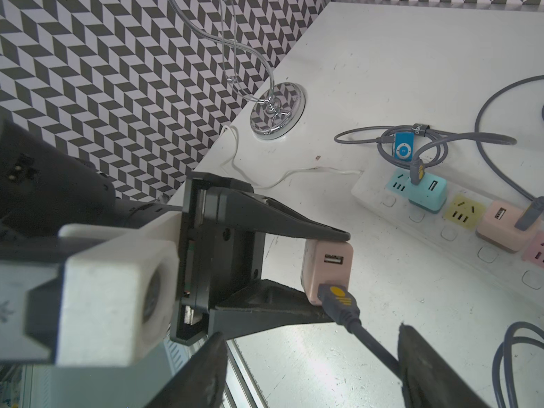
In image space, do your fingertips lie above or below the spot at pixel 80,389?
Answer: above
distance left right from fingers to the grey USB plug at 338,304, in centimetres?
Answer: 1.7 centimetres to the right
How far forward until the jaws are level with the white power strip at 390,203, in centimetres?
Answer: 23.9 centimetres
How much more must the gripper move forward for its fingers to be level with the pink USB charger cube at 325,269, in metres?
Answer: 0.052 metres
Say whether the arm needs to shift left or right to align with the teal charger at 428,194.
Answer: right
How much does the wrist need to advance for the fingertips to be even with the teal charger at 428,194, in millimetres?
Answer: 206 millimetres
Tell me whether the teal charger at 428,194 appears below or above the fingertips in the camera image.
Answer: above
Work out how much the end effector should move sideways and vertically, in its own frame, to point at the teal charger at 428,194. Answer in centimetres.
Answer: 15.9 centimetres to the right, 2.8 centimetres down
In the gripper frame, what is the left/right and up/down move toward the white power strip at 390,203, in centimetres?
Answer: 12.8 centimetres to the right, 5.5 centimetres down
